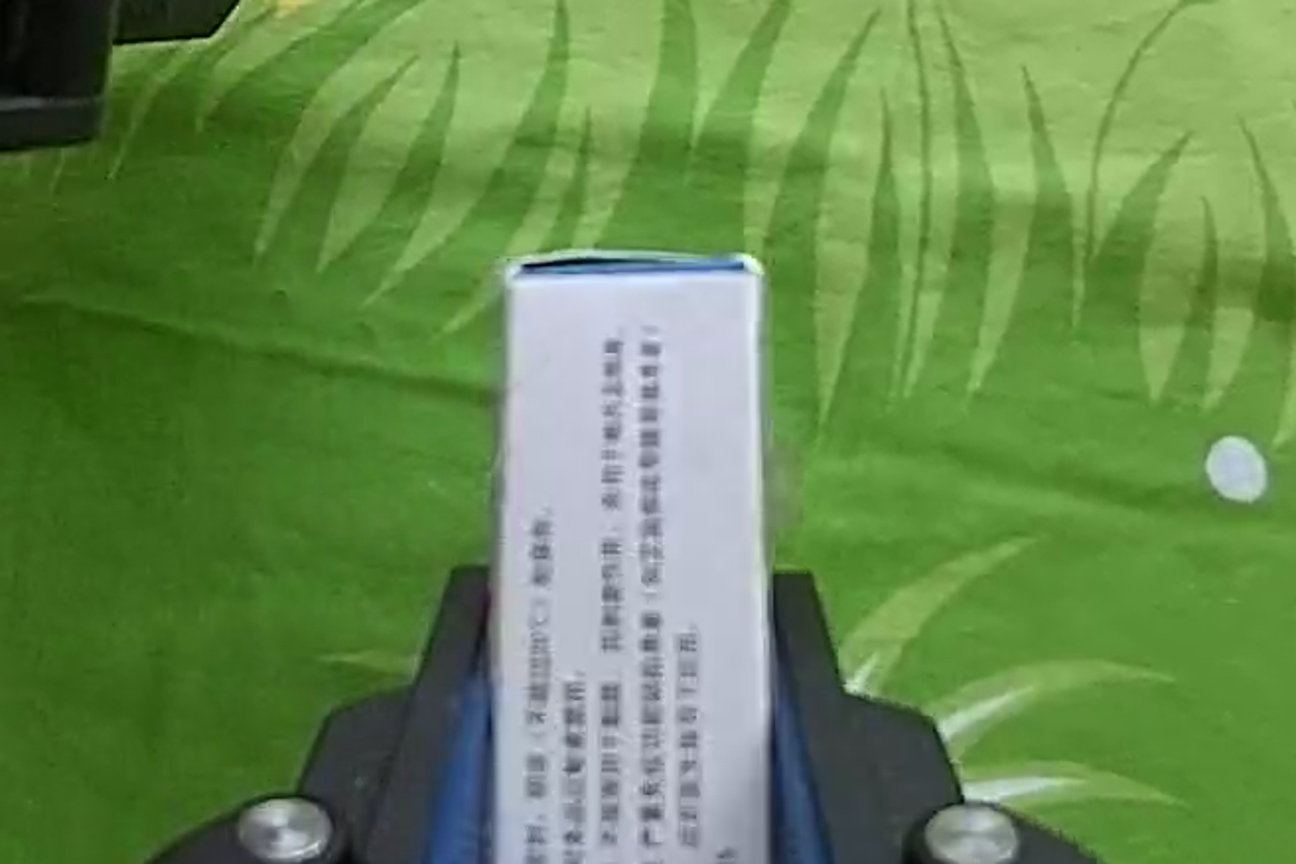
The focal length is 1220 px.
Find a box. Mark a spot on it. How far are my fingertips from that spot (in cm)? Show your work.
Where the fingertips would meet: pixel (647, 620), depth ~ 12.9 cm
Box: pixel (634, 533), depth ~ 10.5 cm
Forward = object depth - fingertip depth = 10.5 - 12.9 = -2.4 cm
Right of the fingertips ~ -0.1 cm
Down from the fingertips ~ -1.5 cm
Straight-line distance = sqrt(forward**2 + right**2 + down**2) = sqrt((-2.4)**2 + (-0.1)**2 + (-1.5)**2) = 2.8 cm
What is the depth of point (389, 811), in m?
0.081
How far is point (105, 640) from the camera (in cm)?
15.3
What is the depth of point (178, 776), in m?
0.143
